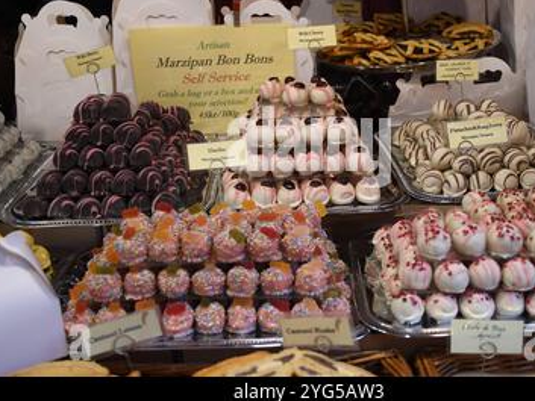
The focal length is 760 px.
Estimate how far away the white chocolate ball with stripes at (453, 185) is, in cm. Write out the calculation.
Edge pixels: (451, 170), (451, 197)
Real span ≈ 7.3 cm
Span in pixels = 197 - 170 = 27 px
Depth = focal length × real span / span in pixels = 760 × 7.3 / 27 = 205.5 cm
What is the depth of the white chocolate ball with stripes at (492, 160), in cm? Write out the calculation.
Edge pixels: (490, 146), (490, 174)
Real span ≈ 7.6 cm
Span in pixels = 174 - 146 = 28 px
Depth = focal length × real span / span in pixels = 760 × 7.6 / 28 = 206.3 cm
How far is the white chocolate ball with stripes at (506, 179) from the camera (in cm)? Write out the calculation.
Edge pixels: (493, 179), (518, 179)
Real span ≈ 6.9 cm
Span in pixels = 518 - 493 = 25 px
Depth = focal length × real span / span in pixels = 760 × 6.9 / 25 = 209.8 cm
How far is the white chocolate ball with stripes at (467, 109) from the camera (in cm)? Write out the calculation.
Edge pixels: (454, 109), (477, 109)
Real span ≈ 6.9 cm
Span in pixels = 477 - 454 = 23 px
Depth = focal length × real span / span in pixels = 760 × 6.9 / 23 = 228.0 cm
